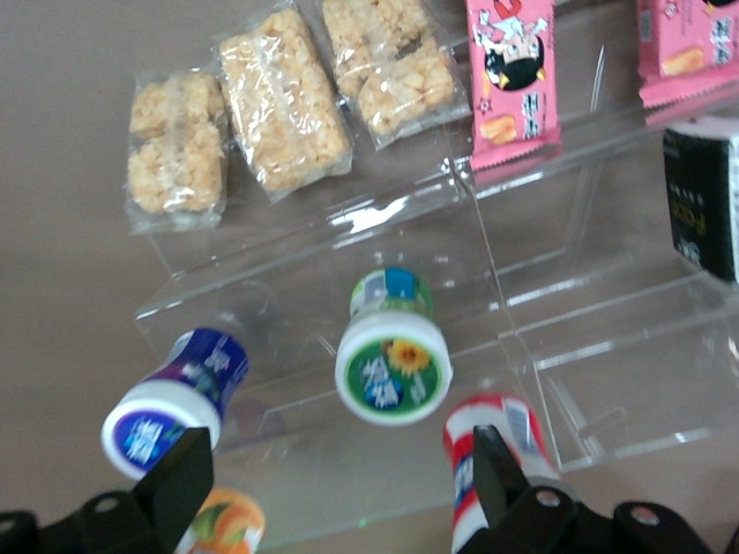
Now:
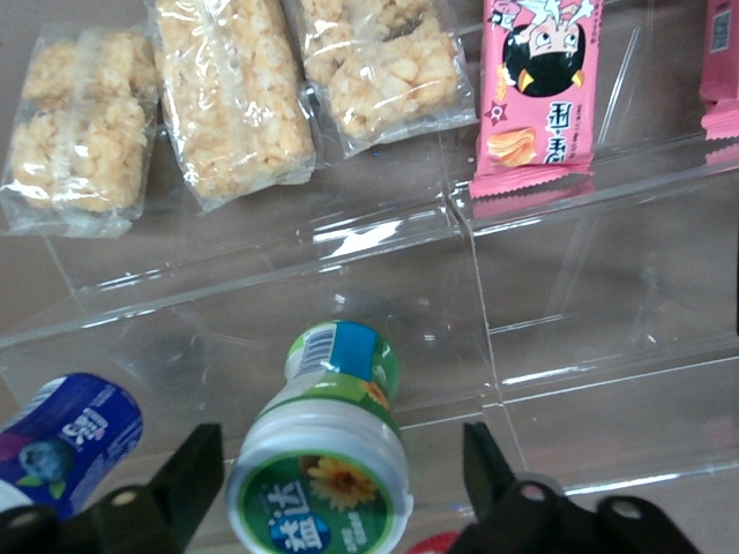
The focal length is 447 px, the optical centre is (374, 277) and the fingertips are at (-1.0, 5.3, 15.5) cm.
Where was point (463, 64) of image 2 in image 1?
[456, 67]
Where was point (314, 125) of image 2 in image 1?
[346, 127]
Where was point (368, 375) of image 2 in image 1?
[413, 298]
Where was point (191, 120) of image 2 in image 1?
[255, 134]
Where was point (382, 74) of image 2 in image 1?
[398, 86]
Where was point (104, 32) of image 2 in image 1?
[184, 75]
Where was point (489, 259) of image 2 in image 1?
[490, 216]
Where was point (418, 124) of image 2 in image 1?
[427, 119]
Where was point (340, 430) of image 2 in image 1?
[403, 324]
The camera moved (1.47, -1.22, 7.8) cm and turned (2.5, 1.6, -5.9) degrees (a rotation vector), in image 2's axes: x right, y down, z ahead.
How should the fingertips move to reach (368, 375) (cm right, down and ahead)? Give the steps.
Match in image 1: (413, 298)
Lens distortion: small
Without the rotation = (413, 298) rotated by (-2.5, -1.6, 5.9) degrees = (397, 321)
Parallax in y = 321 − 375 = -54 px
Pixels from centre = 321 − 277 = 44 px
Depth = (focal length × move down − pixels from centre × move ahead) ÷ parallax = (447 × (-1.22) − 44 × 7.8) ÷ (-54) = (-545.34 − 343.2) ÷ (-54) = -888.54 ÷ (-54) = 16.5 cm
Right of the camera = (x − centre x) × depth ÷ focal length = (368 − 374) × 16.5 ÷ 447 = -0.2 cm
Down from the camera = (y − centre y) × depth ÷ focal length = (375 − 277) × 16.5 ÷ 447 = 3.6 cm
Offset = (right, down, depth) − fingertips = (-0.2, 3.6, 16.5) − (-1.0, 5.3, 15.5) = (0.8, -1.7, 1.0) cm
Is that point where the fingertips would close? maybe
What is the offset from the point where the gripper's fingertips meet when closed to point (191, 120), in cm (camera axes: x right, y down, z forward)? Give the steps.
Match in image 1: (255, 134)
Lens distortion: small
Without the rotation = (255, 134) rotated by (-2.5, -1.6, 5.9) degrees = (258, 142)
Parallax in x = 258 − 191 = 67 px
Pixels from centre = 258 − 374 = -116 px
Depth = (focal length × move right − pixels from centre × move ahead) ÷ parallax = (447 × 1.47 − (-116) × 7.8) ÷ 67 = (657.09 − (-904.8)) ÷ 67 = 1561.89 ÷ 67 = 23.3 cm
Right of the camera ≈ -9.7 cm
Down from the camera ≈ -8.3 cm
Offset = (right, down, depth) − fingertips = (-9.7, -8.3, 23.3) − (-1.0, 5.3, 15.5) = (-8.7, -13.6, 7.8) cm
Is that point where the fingertips would close? no
